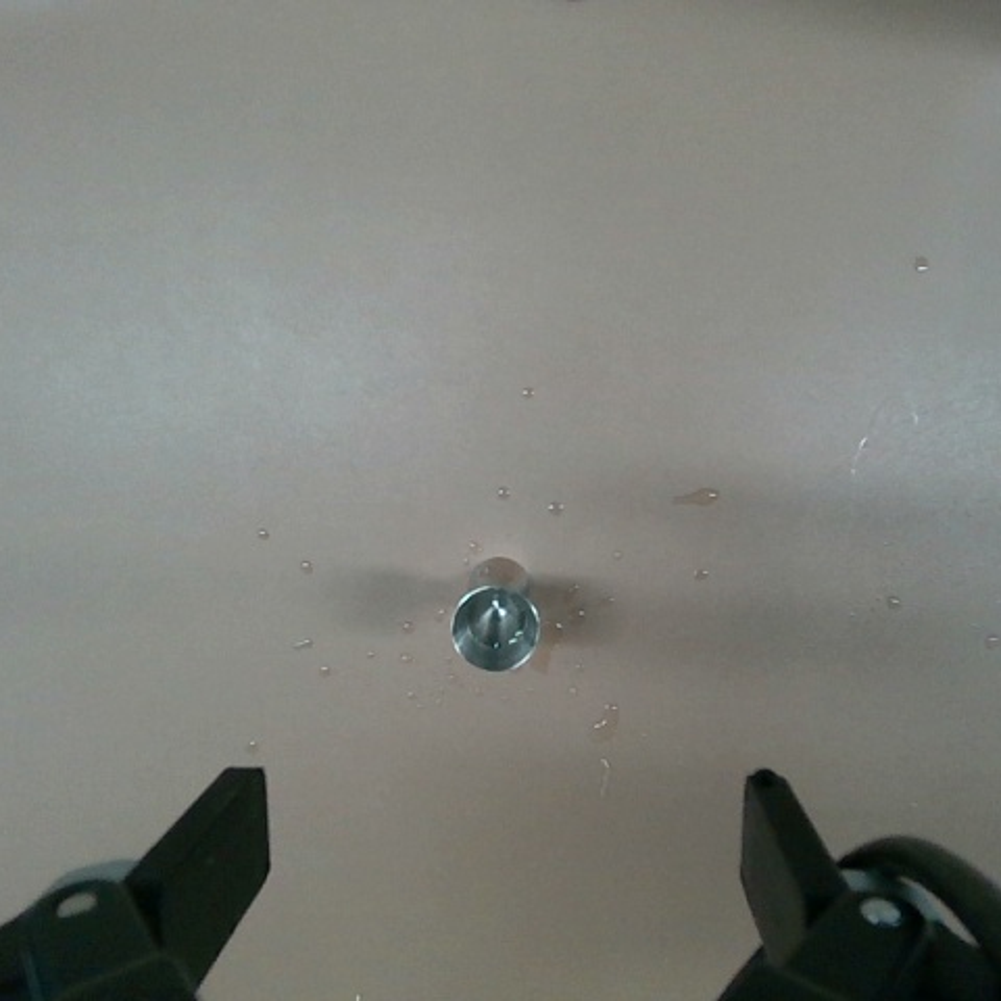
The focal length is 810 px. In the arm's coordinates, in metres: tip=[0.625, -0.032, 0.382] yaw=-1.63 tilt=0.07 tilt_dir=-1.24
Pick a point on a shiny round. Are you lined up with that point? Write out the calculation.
Shiny round: at (505, 630)
Spot straight below the gripper: (507, 588)
Gap right in the image: about -0.002 m
Gap up in the image: about -0.023 m
Image right, in the arm's axes = (cos(yaw), sin(yaw)) = (cos(-1.63), sin(-1.63)) = (-0.059, -0.998)
Image up, in the arm's axes = (-sin(yaw), cos(yaw)) = (0.998, -0.059)
Move = gap right * image right + gap up * image up = -0.002 * (-0.059, -0.998) + (-0.023) * (0.998, -0.059) = (-0.023, 0.003) m
Goal = tip + move = (0.625, -0.032) + (-0.023, 0.003) = (0.602, -0.029) m
Distance to move = sqrt((-0.023)^2 + 0.003^2) = 0.023 m
Lined up (within 0.02 m)? 0.023 >= 0.02, so no
